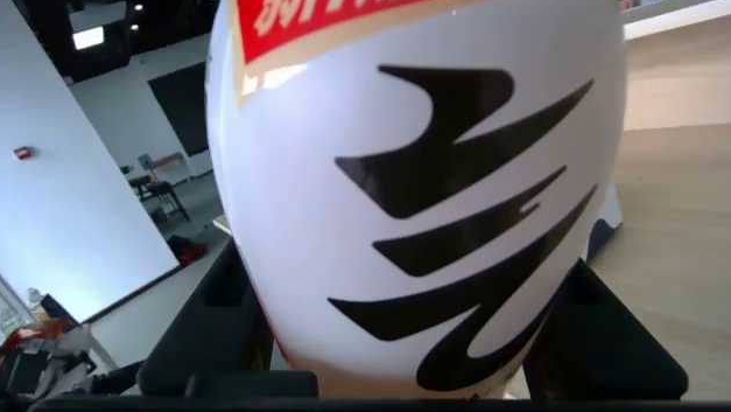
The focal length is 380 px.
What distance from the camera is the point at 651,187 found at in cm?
45.3

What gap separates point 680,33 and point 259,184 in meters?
0.666

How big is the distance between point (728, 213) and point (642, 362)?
41.9 cm

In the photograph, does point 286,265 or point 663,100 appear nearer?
point 286,265

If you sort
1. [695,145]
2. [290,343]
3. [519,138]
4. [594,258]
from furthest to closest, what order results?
[695,145] → [594,258] → [290,343] → [519,138]

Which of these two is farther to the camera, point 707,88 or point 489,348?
point 707,88

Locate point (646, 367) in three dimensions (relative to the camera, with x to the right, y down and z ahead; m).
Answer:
(0.050, 0.029, 0.068)

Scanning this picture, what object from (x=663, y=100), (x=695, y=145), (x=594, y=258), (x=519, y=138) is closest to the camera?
(x=519, y=138)

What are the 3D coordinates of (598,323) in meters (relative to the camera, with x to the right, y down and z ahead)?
(0.047, 0.024, 0.077)

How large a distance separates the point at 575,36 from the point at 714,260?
0.388m

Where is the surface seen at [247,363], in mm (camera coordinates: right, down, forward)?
(-23, 31, 74)

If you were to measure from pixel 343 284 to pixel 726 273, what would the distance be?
1.269ft

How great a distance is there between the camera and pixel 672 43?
52.1cm

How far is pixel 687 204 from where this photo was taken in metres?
0.398

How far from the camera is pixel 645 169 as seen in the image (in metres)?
0.490

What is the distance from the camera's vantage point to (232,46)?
5.6cm

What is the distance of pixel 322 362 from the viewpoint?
7.5cm

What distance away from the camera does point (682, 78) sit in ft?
1.750

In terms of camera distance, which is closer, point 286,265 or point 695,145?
point 286,265

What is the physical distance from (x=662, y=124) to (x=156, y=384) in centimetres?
72.2

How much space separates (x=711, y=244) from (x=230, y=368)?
429 millimetres

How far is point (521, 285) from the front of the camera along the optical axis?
65 millimetres

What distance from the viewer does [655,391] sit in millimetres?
64
